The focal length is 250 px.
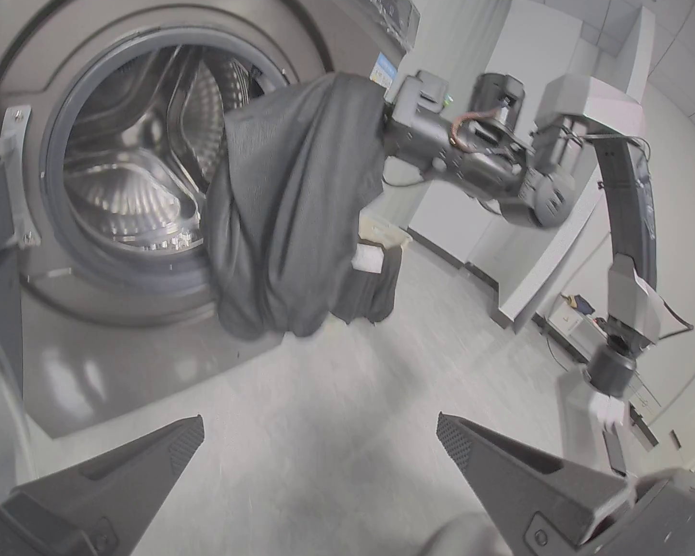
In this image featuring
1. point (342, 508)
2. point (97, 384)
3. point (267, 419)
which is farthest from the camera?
point (267, 419)

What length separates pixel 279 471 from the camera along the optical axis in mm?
416

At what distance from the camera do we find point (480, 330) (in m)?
1.482

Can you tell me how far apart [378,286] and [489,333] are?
3.773 ft

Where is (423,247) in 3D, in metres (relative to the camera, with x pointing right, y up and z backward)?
(0.797, 0.323, -2.587)

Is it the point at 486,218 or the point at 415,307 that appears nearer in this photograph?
the point at 415,307

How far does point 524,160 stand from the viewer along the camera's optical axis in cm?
21.0

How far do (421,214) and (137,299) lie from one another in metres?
2.543

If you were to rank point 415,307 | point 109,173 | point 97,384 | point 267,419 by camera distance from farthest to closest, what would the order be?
point 415,307
point 267,419
point 109,173
point 97,384

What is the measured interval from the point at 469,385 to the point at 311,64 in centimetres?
114.5

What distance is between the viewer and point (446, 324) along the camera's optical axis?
1.330m

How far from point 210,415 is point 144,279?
351mm

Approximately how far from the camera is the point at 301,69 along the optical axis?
262 mm

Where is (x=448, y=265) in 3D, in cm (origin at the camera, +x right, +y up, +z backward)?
(101.0, 13.0, -243.8)

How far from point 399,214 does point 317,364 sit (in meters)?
1.951

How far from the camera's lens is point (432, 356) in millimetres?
1012

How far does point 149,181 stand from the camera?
0.422 metres

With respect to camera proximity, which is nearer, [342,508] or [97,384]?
[97,384]

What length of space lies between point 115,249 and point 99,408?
296 mm

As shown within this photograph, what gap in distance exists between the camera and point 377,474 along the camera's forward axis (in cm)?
49.8

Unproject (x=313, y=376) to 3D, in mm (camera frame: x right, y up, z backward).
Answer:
(-93, -279, -670)

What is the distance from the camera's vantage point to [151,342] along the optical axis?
31.1 cm

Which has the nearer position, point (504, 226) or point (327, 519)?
point (327, 519)
